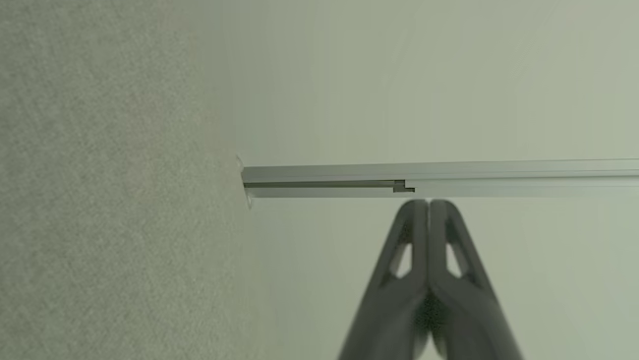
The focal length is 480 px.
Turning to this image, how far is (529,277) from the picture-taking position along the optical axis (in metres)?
0.700

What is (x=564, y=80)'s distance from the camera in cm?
58.2

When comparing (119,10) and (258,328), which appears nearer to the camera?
(119,10)

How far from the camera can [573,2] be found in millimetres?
543

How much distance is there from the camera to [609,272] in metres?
0.667

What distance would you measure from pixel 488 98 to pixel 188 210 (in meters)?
0.447

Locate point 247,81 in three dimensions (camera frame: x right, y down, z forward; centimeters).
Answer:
(-9.4, -13.6, 70.4)

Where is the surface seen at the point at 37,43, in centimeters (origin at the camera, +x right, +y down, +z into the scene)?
(-11.2, -5.5, 22.5)

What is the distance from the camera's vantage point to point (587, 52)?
1.839ft

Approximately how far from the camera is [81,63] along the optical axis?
24.8 cm

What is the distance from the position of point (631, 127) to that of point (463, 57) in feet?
0.826

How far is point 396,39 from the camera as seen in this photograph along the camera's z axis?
636 mm

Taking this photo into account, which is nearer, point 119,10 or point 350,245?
point 119,10

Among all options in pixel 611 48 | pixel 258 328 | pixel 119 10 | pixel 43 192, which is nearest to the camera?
pixel 43 192

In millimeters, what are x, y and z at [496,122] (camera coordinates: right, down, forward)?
(248, -82, 644)

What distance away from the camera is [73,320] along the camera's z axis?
0.775ft

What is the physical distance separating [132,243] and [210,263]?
0.090 m

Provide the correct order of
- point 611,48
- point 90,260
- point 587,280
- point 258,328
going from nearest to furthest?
point 90,260 → point 258,328 → point 611,48 → point 587,280

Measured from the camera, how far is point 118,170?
0.270 metres

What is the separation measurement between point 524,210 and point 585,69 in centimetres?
22.0

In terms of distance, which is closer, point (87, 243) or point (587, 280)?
point (87, 243)

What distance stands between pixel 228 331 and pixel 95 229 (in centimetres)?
16.3

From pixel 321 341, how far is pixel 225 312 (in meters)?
0.542
